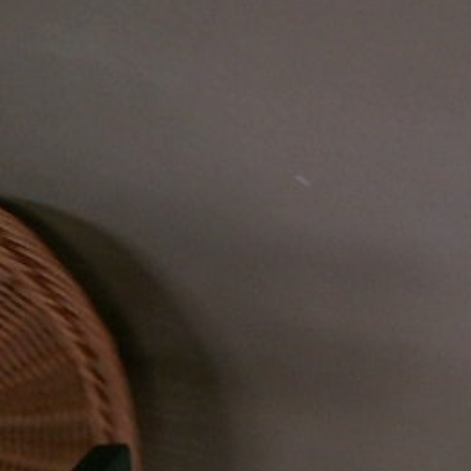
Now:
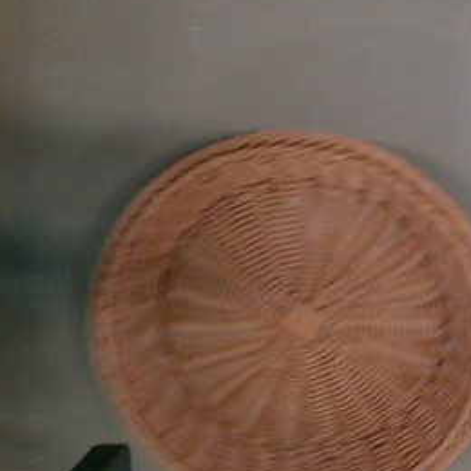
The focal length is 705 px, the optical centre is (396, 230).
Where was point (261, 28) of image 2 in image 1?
out of view
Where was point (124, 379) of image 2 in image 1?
out of view
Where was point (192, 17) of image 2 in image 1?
out of view
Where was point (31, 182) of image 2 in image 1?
out of view
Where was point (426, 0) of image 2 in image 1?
[140, 35]
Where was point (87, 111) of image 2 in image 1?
out of view
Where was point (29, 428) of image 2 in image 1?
out of view
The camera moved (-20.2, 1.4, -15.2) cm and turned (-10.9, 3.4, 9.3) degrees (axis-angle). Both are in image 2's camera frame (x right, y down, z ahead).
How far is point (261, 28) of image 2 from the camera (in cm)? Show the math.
Same point in image 1: out of view, so can't triangulate
Depth: about 50.3 cm
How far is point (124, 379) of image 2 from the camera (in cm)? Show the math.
Same point in image 1: out of view, so can't triangulate
Depth: about 51.2 cm
